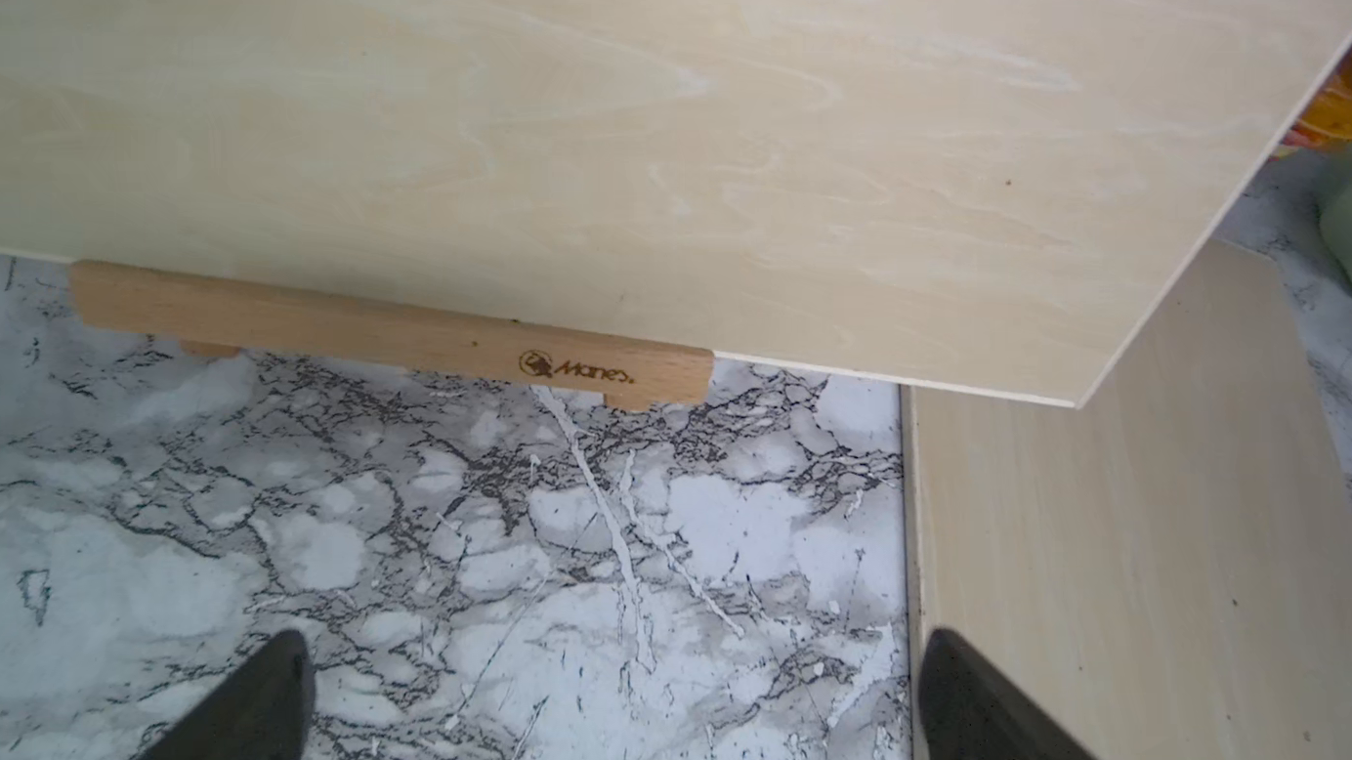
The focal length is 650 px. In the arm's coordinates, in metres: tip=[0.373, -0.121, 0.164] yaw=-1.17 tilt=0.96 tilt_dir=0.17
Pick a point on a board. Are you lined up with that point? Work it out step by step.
Board: pixel (808, 31)
Spot straight below the gripper: (470, 643)
Error right in the picture ≈ 0.047 m
Error up in the picture ≈ 0.120 m
Picture right, in the arm's axes = (cos(yaw), sin(yaw)) = (cos(-1.17), sin(-1.17)) = (0.390, -0.921)
Picture up, in the arm's axes = (-sin(yaw), cos(yaw)) = (0.921, 0.390)
Move = error right · picture right + error up · picture up = 0.047 · (0.390, -0.921) + 0.120 · (0.921, 0.390) = (0.129, 0.004) m
Goal = tip + move = (0.373, -0.121) + (0.129, 0.004) = (0.502, -0.117) m
Distance to move = √(0.129² + 0.004²) = 0.129 m
Lined up (within 0.02 m)? 0.129 ≥ 0.02, so no
